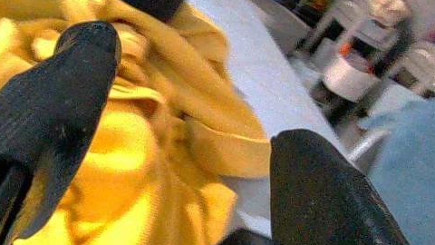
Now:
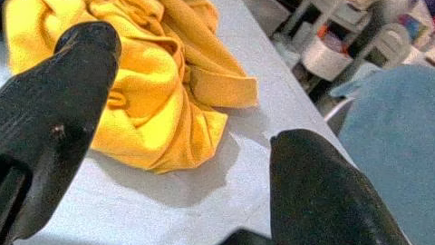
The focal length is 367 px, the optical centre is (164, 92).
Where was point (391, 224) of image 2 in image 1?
on the gripper
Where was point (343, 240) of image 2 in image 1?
on the gripper
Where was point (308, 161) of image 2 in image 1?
on the gripper
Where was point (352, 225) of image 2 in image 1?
on the gripper
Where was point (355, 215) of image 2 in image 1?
on the gripper
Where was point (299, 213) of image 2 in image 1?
on the gripper
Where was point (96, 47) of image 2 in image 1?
on the gripper
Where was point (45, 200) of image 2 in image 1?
on the gripper
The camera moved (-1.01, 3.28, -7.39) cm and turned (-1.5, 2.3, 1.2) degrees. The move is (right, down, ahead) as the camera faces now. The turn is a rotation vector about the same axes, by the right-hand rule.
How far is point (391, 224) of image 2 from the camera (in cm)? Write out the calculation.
In image 1: it moves with the camera, so can't triangulate
Depth by eye ≈ 6.4 cm
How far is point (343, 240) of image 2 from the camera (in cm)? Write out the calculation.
In image 1: it moves with the camera, so can't triangulate
Depth by eye ≈ 6.5 cm
